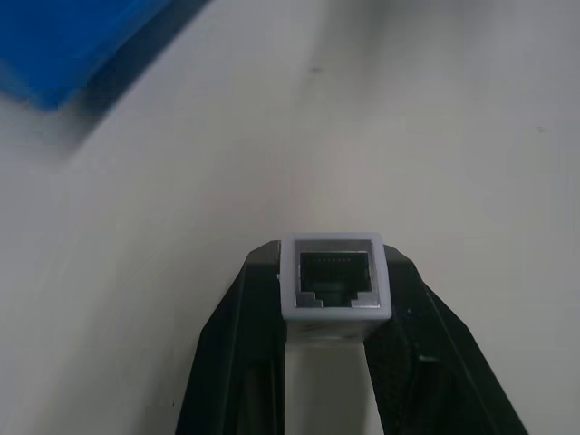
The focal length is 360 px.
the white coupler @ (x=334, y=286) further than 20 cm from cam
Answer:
No
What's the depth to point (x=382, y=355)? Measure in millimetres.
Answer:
72
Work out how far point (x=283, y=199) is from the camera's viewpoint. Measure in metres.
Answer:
0.12
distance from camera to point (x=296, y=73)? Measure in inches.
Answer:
6
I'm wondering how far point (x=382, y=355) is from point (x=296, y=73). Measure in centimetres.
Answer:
12
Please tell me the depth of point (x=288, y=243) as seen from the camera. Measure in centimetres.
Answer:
8
